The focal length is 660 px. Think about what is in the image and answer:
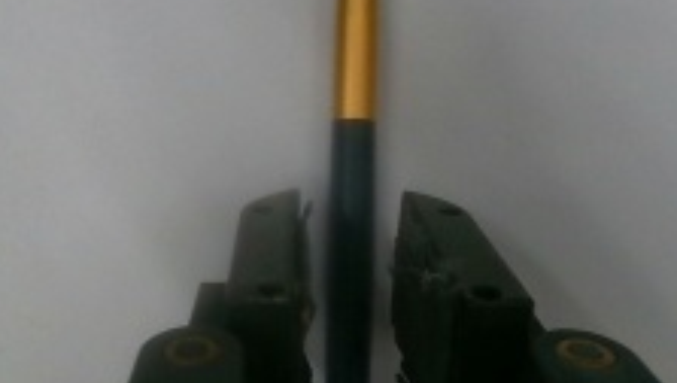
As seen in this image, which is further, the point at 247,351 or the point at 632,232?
the point at 632,232

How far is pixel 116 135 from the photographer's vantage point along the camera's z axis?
0.12 metres

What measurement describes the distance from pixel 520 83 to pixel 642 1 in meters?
0.03

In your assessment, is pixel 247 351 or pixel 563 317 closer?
pixel 247 351

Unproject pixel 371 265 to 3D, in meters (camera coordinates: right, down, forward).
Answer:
(0.005, 0.011, 0.099)

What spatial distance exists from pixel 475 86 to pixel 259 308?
0.07 metres

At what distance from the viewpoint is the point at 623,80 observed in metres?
0.12

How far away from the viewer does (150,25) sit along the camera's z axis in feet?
0.38

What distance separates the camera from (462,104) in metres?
0.12

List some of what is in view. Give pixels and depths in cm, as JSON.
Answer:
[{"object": "brush", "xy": [350, 232], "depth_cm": 10.6}]

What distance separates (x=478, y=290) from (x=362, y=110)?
0.05 meters

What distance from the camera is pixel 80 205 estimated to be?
0.11 metres

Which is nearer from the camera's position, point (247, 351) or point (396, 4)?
point (247, 351)

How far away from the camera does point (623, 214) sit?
0.12 metres

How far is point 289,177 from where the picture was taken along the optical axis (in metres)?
0.12

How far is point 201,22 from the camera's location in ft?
0.39

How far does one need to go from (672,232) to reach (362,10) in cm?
6.7

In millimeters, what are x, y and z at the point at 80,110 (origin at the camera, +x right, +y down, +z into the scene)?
(-46, -14, 115)
